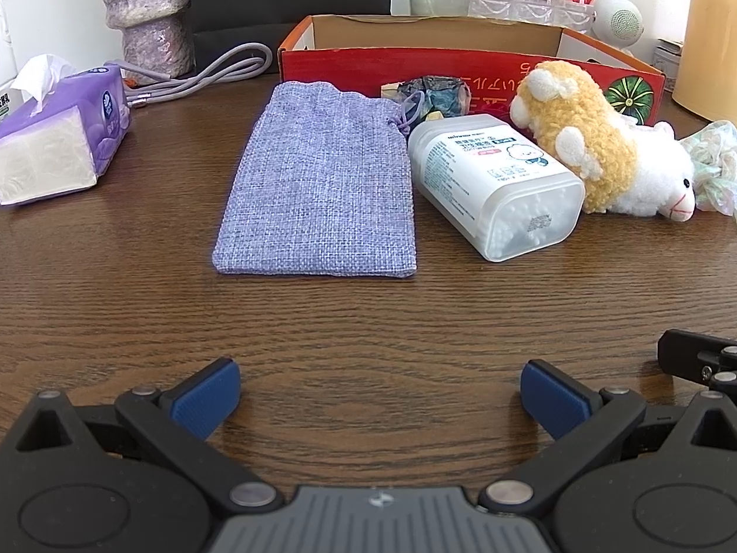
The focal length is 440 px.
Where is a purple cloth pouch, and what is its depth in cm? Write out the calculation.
Location: (320, 186)
Endpoints: (234, 176), (412, 184)
Size in the image = sqrt((412 - 234)^2 + (184 - 176)^2) = 178 px
Real size: about 9.4 cm
Depth = focal length * real size / size in the image = 440 * 9.4 / 178 = 23.2 cm
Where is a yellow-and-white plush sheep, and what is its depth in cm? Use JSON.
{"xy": [602, 145], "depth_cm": 20.5}
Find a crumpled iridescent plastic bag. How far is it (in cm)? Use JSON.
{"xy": [722, 166], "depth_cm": 22.8}
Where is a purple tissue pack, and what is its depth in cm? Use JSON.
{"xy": [59, 135], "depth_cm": 23.9}
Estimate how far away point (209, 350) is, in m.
0.17
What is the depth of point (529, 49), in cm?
48.5
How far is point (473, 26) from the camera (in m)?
0.47
